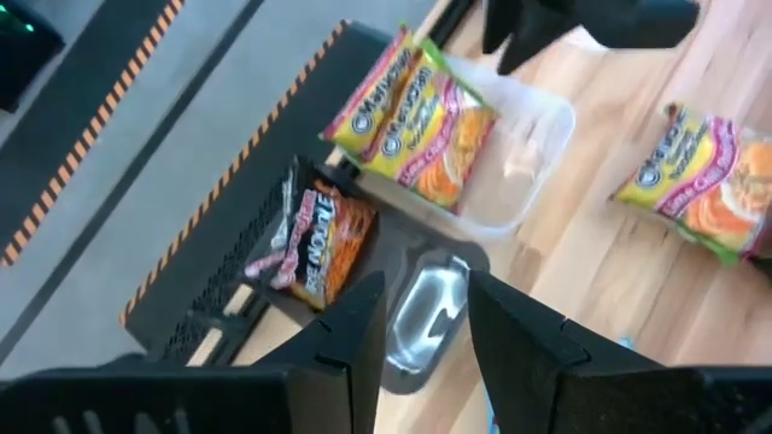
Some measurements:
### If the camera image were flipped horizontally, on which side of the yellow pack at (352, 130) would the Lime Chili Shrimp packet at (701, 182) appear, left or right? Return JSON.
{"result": "left"}

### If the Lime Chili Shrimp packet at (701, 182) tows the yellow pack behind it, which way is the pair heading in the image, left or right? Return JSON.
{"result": "right"}

